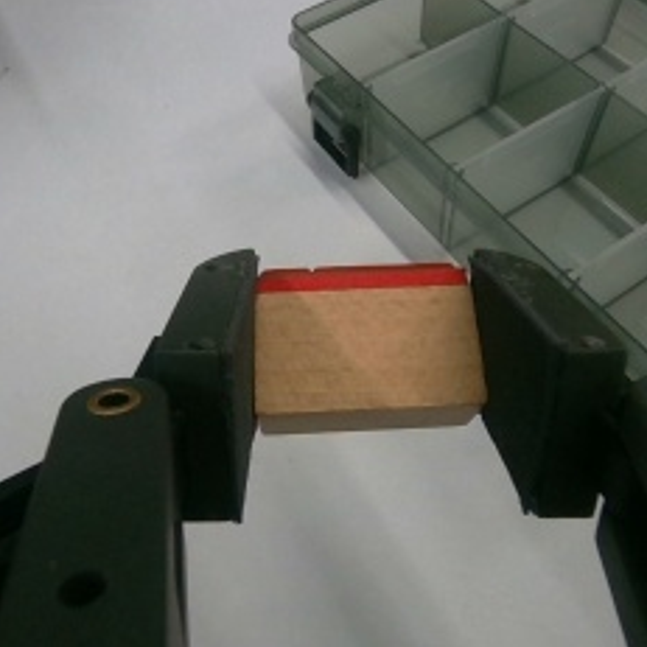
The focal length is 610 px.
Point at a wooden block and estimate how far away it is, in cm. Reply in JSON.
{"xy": [368, 362], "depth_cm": 9.3}
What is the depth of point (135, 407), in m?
0.068
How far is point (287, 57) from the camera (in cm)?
28.0
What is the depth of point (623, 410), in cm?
7.2
